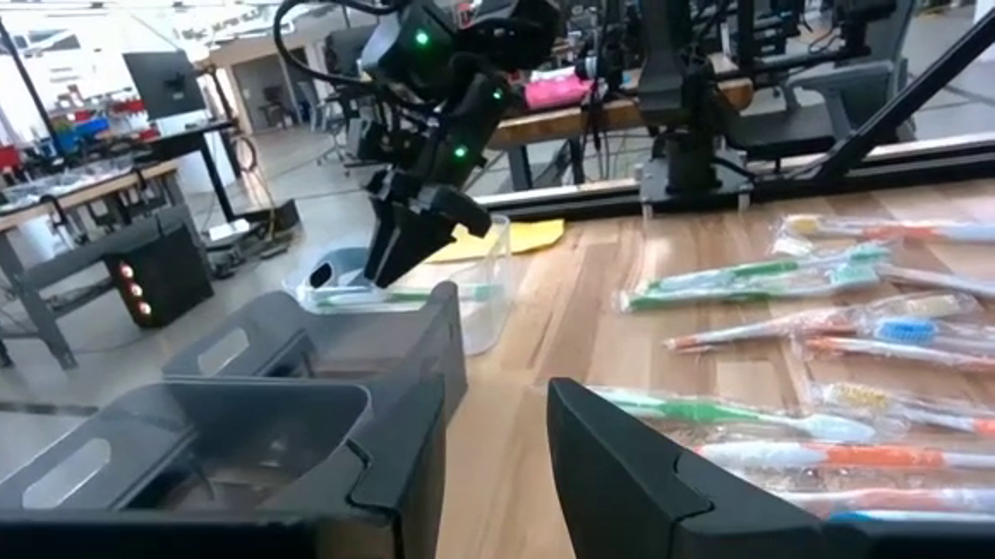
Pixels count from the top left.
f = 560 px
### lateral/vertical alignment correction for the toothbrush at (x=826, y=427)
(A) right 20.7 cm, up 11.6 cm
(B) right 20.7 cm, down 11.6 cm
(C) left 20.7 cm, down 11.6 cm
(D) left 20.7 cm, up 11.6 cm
B

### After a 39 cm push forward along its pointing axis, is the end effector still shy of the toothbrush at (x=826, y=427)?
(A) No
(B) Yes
A

